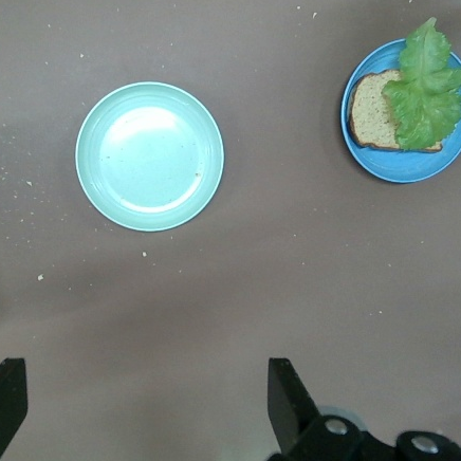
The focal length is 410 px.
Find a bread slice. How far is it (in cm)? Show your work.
Location: (372, 120)
Endpoints: (375, 73), (375, 147)
Apparent span = 147 - 73 = 74 px
Actual span ≈ 10.3 cm
Distance from the camera = focal length · actual span / apparent span = 410 · 10.3 / 74 = 57.1 cm
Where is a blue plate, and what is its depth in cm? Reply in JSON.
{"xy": [390, 165], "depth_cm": 59.7}
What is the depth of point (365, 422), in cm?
66.1
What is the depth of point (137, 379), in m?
0.617
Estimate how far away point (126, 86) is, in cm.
53.5
